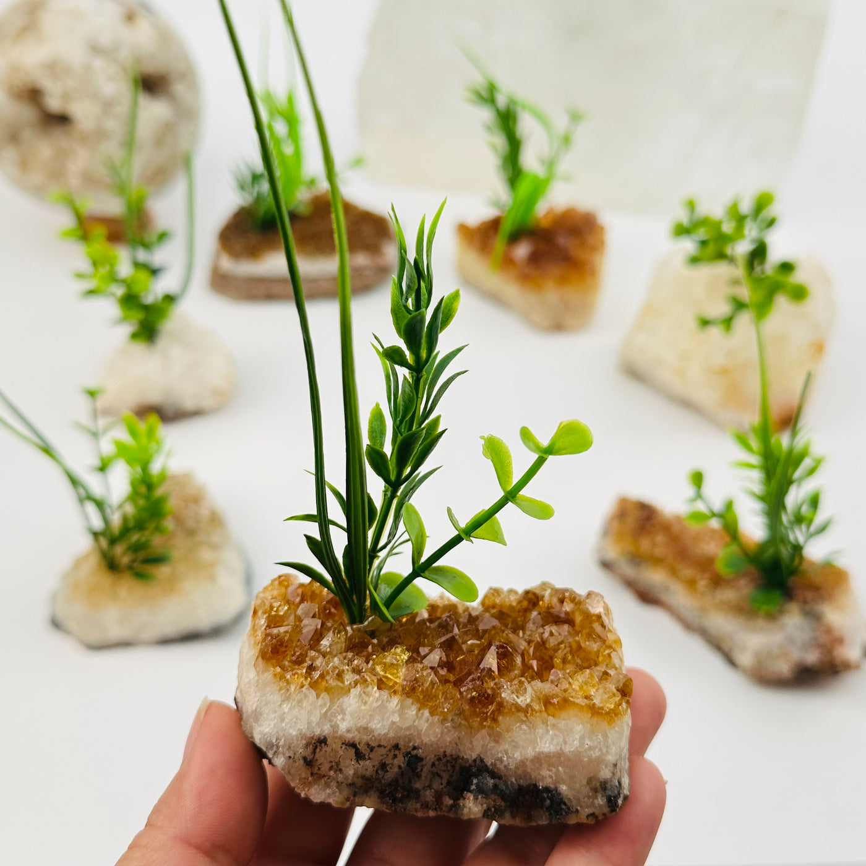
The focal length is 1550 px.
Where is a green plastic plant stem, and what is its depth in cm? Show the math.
Pixel: (783, 478)
Edge pixels: (785, 582), (807, 372)
Apparent span = √((807 − 785)² + (582 − 372)²) = 211 px
Actual span ≈ 4.6 cm
Distance = focal length × actual span ÷ apparent span = 1550 × 4.6 ÷ 211 = 33.8 cm
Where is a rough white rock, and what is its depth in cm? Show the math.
Pixel: (428, 753)
Edge pixels: (242, 719), (626, 785)
Apparent span = √((626 − 242)² + (785 − 719)²) = 390 px
Actual span ≈ 6.5 cm
Distance = focal length × actual span ÷ apparent span = 1550 × 6.5 ÷ 390 = 25.8 cm
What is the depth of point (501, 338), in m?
0.49
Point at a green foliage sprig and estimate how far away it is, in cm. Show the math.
Pixel: (759, 441)
Edge pixels: (738, 203), (777, 608)
Apparent span = √((777 − 738)² + (608 − 203)²) = 407 px
Actual span ≈ 9.4 cm
Distance = focal length × actual span ÷ apparent span = 1550 × 9.4 ÷ 407 = 35.8 cm
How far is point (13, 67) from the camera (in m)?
0.48
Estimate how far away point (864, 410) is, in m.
0.46
